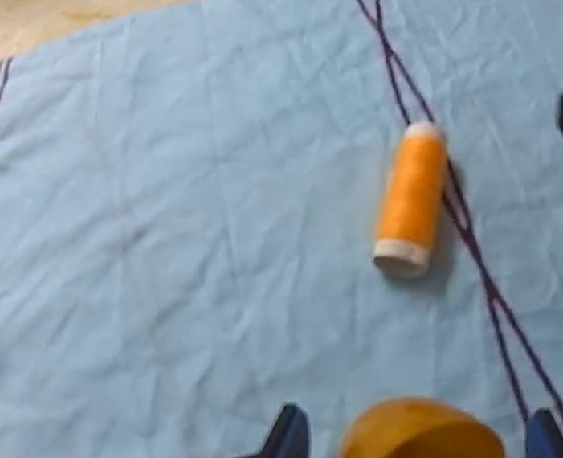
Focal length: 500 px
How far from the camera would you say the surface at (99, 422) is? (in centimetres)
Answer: 14.3 centimetres
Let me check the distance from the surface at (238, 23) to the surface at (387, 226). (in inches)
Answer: 5.8 inches
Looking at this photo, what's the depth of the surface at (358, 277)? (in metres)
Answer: 0.161 metres
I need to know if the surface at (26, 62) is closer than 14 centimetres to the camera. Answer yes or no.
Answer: No
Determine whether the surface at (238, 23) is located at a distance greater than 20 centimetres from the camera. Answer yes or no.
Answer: Yes
